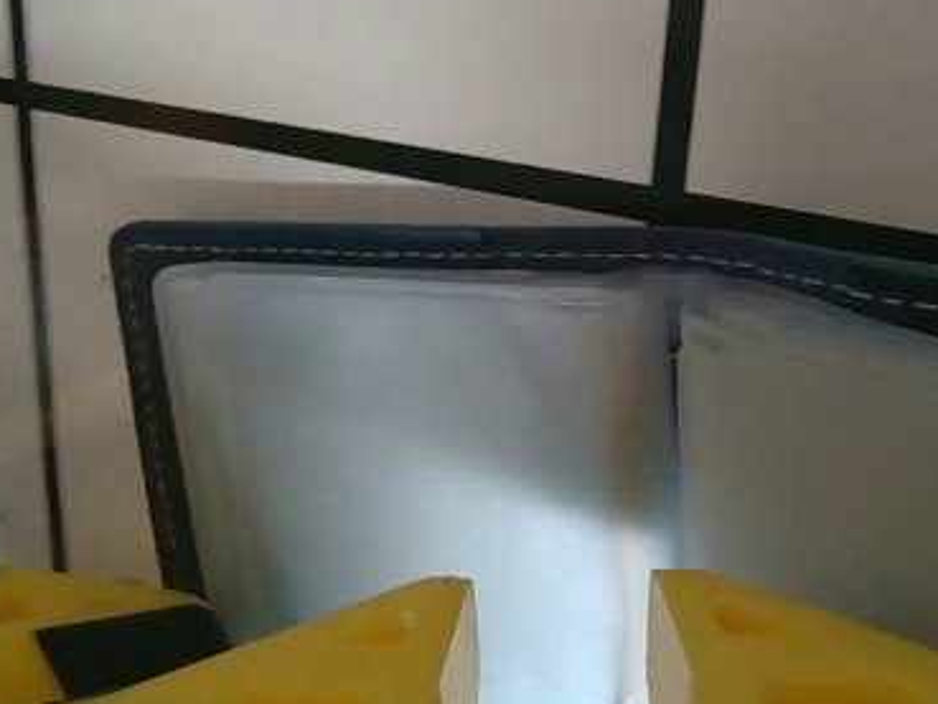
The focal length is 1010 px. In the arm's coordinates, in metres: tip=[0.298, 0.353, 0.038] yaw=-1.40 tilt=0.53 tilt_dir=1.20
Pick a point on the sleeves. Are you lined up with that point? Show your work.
Sleeves: pixel (415, 423)
Going straight down, the gripper lands at: (646, 530)
Offset right in the picture ≈ -0.030 m
Offset up in the picture ≈ 0.008 m
Picture right, in the arm's axes = (cos(yaw), sin(yaw)) = (cos(-1.40), sin(-1.40)) = (0.170, -0.985)
Picture up, in the arm's axes = (-sin(yaw), cos(yaw)) = (0.985, 0.170)
Move = offset right · picture right + offset up · picture up = -0.030 · (0.170, -0.985) + 0.008 · (0.985, 0.170) = (0.003, 0.031) m
Goal = tip + move = (0.298, 0.353) + (0.003, 0.031) = (0.301, 0.384) m
Length of the move = √(0.003² + 0.031²) = 0.031 m
Lined up (within 0.02 m)? 0.031 ≥ 0.02, so no
